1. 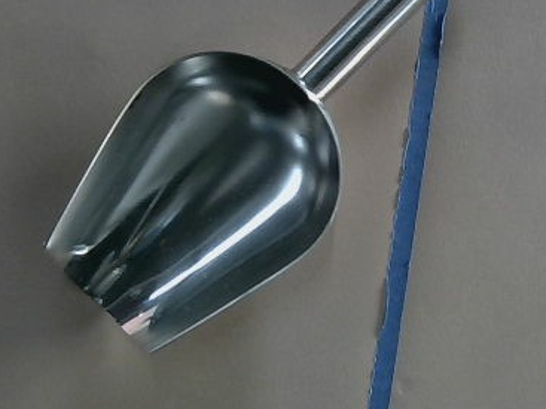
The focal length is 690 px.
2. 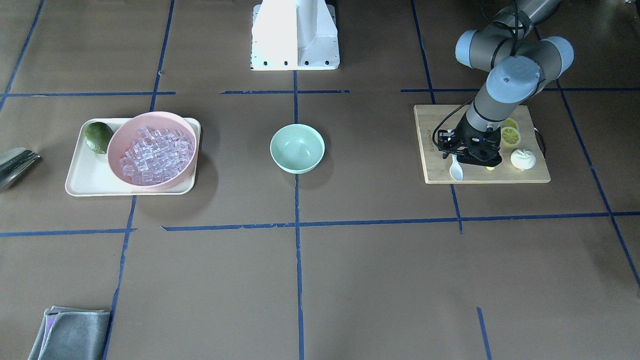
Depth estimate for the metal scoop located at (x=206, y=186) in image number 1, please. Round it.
About 30 centimetres.
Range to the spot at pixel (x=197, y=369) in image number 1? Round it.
About 34 centimetres.
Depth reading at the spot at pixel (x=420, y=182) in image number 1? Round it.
About 32 centimetres.
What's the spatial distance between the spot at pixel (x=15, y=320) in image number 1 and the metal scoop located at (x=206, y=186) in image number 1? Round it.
About 12 centimetres.
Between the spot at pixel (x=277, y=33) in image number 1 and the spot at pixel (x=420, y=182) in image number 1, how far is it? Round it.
About 10 centimetres.
